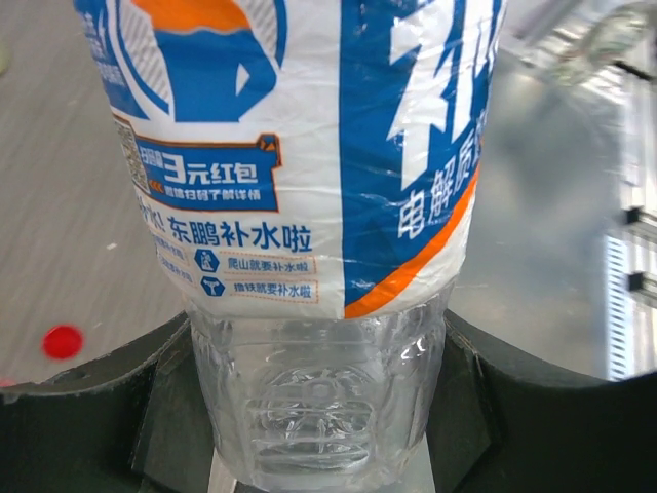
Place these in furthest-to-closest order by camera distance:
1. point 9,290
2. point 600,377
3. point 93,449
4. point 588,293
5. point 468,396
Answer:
point 588,293 > point 600,377 > point 9,290 > point 468,396 > point 93,449

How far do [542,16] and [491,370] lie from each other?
775 mm

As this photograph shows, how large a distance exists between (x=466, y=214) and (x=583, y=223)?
662mm

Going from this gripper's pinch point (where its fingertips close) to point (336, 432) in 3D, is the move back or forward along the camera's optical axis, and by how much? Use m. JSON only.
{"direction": "back", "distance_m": 0.048}

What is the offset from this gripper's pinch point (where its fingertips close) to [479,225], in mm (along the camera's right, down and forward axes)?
(213, -51, 412)

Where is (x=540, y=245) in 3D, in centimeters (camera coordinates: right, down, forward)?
(30.8, -0.4, 58.5)

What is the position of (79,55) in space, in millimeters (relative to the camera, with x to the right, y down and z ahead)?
(-288, -222, 460)

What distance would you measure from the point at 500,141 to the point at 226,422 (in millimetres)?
629

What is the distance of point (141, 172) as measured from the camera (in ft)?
0.225

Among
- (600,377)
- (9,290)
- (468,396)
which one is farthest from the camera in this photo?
(600,377)

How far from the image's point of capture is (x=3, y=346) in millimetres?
363

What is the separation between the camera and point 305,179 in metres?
0.063

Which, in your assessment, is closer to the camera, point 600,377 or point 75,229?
point 75,229

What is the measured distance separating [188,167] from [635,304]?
0.744 meters

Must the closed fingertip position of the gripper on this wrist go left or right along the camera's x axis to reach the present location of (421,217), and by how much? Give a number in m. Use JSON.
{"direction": "right", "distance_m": 0.019}

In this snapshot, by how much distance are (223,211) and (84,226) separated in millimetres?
418

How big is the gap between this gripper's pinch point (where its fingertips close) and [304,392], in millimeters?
57

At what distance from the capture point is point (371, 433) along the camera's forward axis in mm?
103

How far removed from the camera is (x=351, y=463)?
10.7cm

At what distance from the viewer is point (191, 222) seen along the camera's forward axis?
2.69 inches

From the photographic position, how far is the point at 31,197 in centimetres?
40.4

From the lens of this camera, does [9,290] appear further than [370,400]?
Yes

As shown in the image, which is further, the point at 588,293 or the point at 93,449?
the point at 588,293

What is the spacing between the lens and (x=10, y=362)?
0.362 meters

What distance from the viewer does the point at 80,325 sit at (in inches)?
15.21

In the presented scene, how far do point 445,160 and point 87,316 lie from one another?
0.420m

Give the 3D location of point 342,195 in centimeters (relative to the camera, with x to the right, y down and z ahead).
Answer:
(0.2, -0.8, 6.4)
